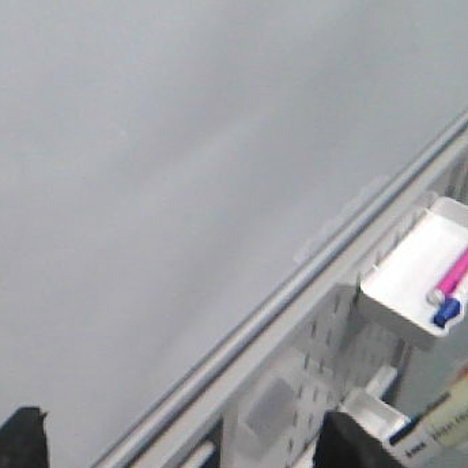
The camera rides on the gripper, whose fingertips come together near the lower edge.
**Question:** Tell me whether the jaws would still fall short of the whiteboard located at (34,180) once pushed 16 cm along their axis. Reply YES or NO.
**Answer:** NO

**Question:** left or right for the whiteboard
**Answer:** In the photo, the whiteboard is found to the left of the gripper.

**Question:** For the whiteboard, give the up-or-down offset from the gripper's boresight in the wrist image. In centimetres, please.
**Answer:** Aligning the fingers with the whiteboard, as seen in the wrist camera, takes a vertical move of 2.2 cm up.

